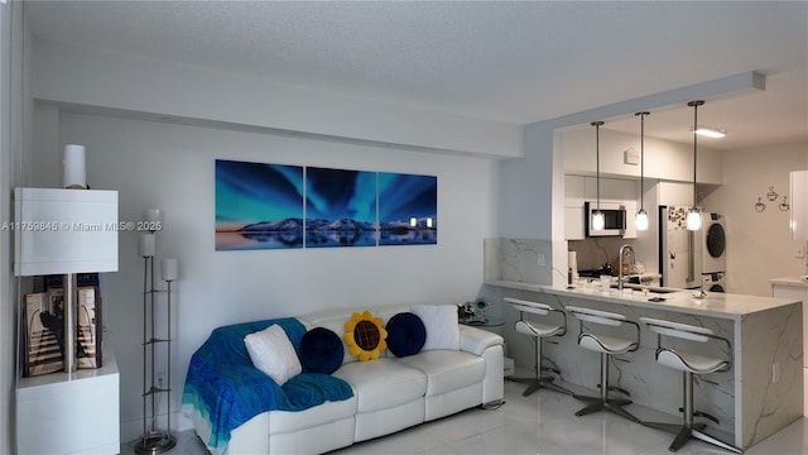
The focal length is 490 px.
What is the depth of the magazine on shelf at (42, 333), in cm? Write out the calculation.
Opposite edges: (42, 292), (42, 375)
True size ≈ 36.4 cm
Size in pixels = 375 - 292 = 83 px
Depth = focal length * true size / size in pixels = 490 * 36.4 / 83 = 214.9 cm
